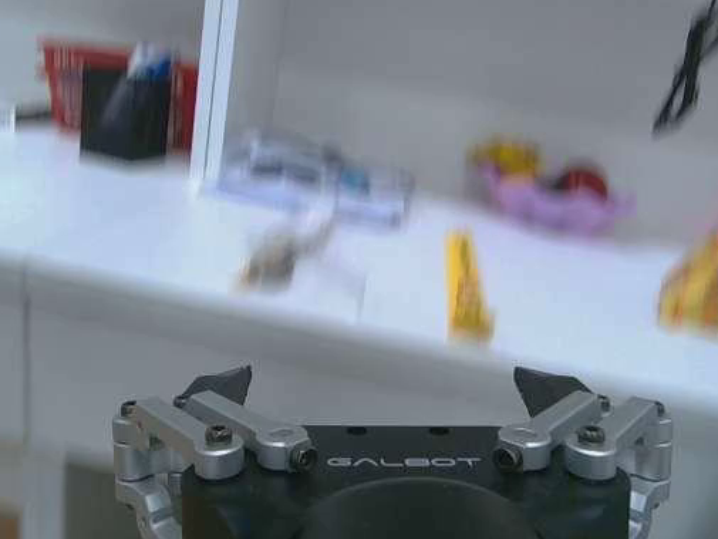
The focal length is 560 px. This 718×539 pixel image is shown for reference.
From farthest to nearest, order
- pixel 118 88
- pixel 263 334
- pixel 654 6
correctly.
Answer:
pixel 654 6 → pixel 118 88 → pixel 263 334

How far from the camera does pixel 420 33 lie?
792 millimetres

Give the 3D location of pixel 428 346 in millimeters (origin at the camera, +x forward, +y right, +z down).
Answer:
(382, 47, 52)

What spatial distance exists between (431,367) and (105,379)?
0.238m

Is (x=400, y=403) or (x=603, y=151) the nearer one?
(x=400, y=403)

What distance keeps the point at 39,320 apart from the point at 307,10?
596mm

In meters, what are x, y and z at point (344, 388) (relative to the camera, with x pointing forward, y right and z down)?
(0.398, -0.010, 0.084)

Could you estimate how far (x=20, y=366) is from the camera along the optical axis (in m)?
0.412

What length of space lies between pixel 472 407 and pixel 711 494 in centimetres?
18.3

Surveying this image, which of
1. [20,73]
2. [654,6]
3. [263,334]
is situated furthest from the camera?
[20,73]

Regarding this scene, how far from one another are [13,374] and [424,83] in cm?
64.2

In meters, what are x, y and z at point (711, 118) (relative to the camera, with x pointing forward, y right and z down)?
(0.789, 0.508, -0.218)

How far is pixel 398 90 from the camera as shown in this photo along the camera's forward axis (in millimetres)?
823

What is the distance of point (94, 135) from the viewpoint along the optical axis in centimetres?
66.8

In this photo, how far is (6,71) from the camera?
0.885 meters

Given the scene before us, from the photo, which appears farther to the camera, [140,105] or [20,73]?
[20,73]

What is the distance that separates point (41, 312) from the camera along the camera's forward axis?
39.8 centimetres

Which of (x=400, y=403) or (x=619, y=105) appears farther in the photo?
(x=619, y=105)

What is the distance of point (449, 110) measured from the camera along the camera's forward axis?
0.824 m

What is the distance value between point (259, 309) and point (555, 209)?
1.421ft

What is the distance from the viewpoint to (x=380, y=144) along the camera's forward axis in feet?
2.804

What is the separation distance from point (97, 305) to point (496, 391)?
11.31 inches

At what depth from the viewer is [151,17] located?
83.1cm
